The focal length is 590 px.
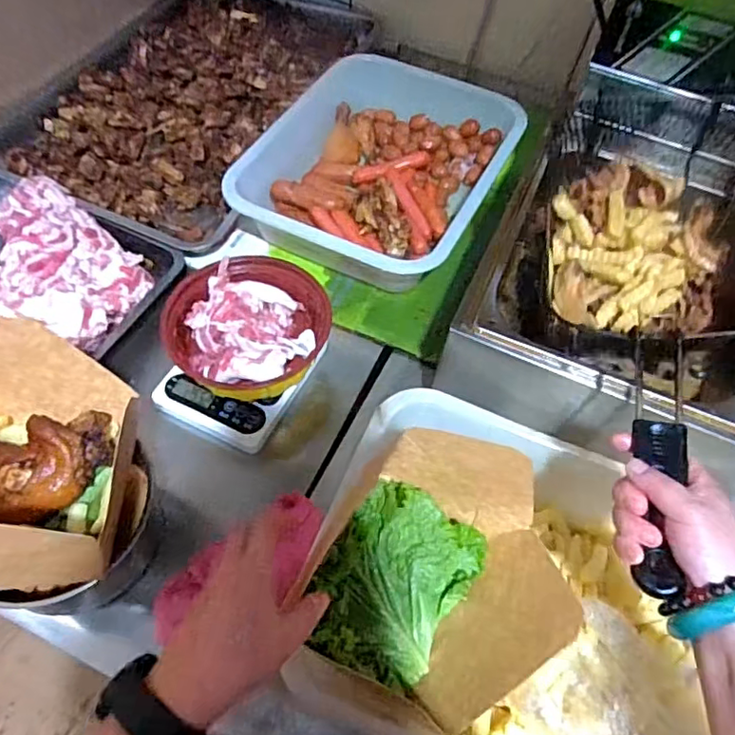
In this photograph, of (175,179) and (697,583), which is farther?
(175,179)

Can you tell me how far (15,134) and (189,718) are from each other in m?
0.823

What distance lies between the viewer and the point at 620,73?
0.637 metres

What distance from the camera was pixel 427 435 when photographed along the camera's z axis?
489 millimetres

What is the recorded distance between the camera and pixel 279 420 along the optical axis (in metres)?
0.656

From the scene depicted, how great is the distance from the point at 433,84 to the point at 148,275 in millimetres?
526

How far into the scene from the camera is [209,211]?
801 mm

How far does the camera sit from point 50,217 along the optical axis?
668mm

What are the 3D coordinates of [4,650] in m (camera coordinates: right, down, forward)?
(-0.708, 0.551, 1.152)

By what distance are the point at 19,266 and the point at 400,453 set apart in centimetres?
45.9

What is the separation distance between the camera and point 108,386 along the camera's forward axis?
50.0cm

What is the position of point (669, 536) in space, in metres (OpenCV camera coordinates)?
(0.192, 0.107, 0.377)

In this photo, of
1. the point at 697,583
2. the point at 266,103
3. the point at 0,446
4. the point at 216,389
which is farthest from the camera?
the point at 266,103

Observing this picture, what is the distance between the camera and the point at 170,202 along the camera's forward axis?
793 mm

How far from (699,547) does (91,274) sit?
0.632m

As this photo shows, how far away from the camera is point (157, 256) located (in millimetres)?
710

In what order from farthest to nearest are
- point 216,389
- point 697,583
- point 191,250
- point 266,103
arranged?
point 266,103, point 191,250, point 216,389, point 697,583

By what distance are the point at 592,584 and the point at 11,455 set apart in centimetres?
50.8

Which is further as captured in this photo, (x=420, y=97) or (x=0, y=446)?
(x=420, y=97)

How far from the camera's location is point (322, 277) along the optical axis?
0.766m

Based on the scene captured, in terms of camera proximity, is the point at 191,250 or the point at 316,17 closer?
the point at 191,250

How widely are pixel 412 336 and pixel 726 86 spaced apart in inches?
16.69

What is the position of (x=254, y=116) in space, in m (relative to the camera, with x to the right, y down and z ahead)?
(-0.163, -0.365, 0.858)
